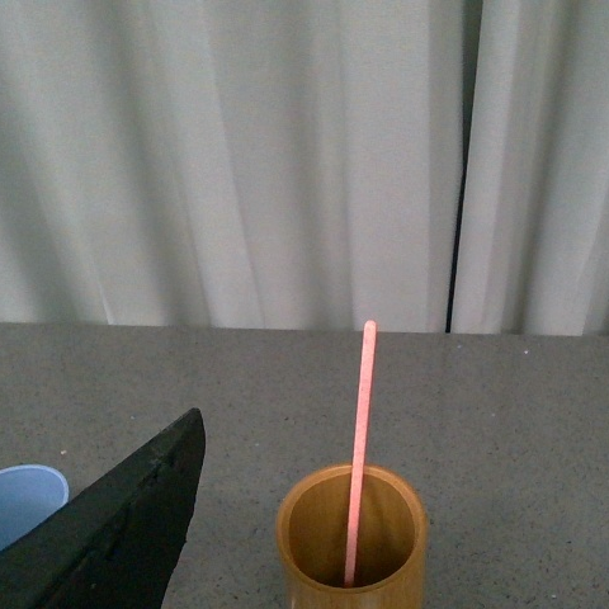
Along the approach vector, what's the offset from the TCP to the blue cup?
Options: 0.22 m | 0.14 m | 0.06 m | 0.10 m

0.14 m

how to center the jaws on the blue cup? left or right, up or down, how much
Options: left by 0.24 m and down by 0.20 m | left by 0.24 m and up by 0.20 m | right by 0.24 m and up by 0.20 m | right by 0.24 m and down by 0.20 m

left by 0.24 m and down by 0.20 m

